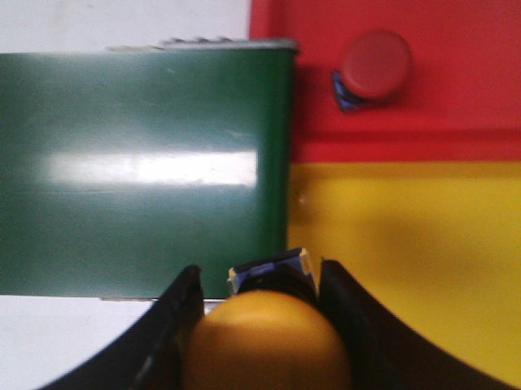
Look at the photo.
Operator: Teleop here, how wide is the red button so I can set the jaws? (Unit: centimetres) Return JSON.
Robot: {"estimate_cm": 4}
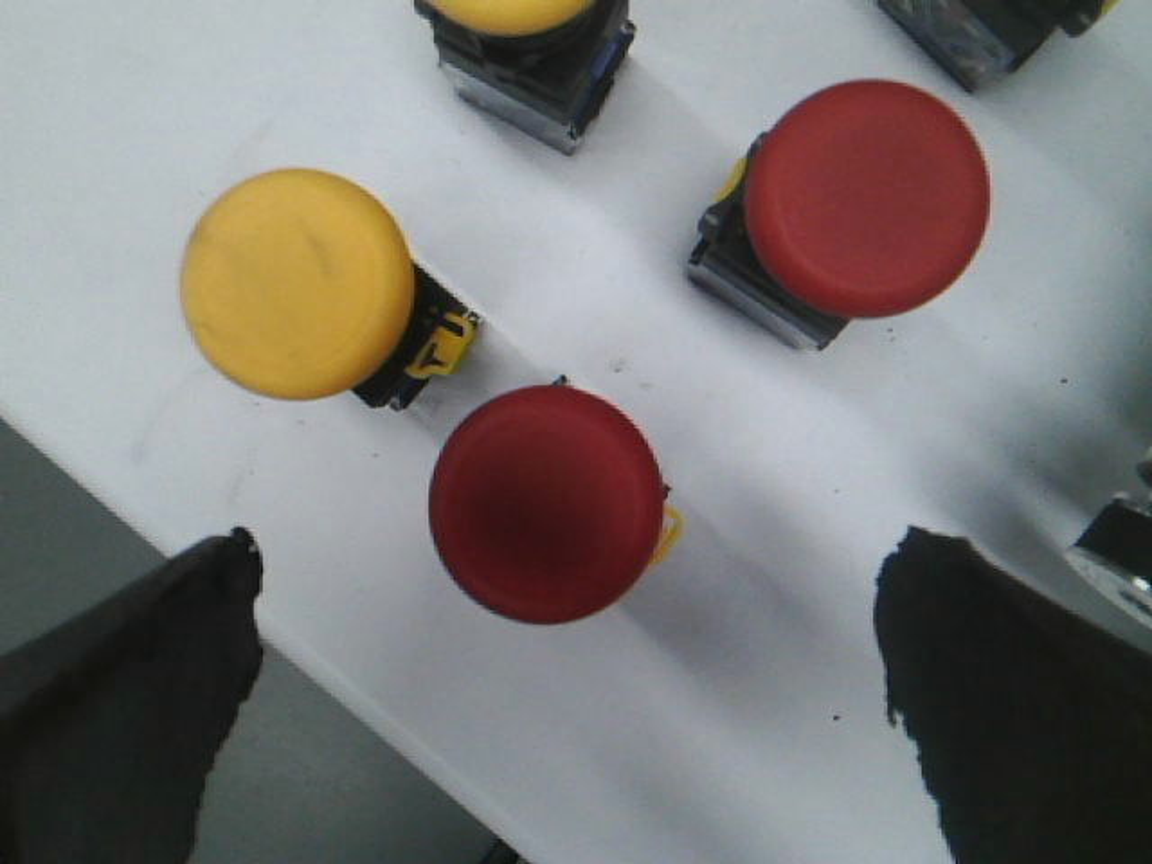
Operator: Teleop here, how wide is the yellow button @ <297, 283> so I can set the jaws? (Unit: centimetres) Return JSON.
Robot: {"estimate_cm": 4}
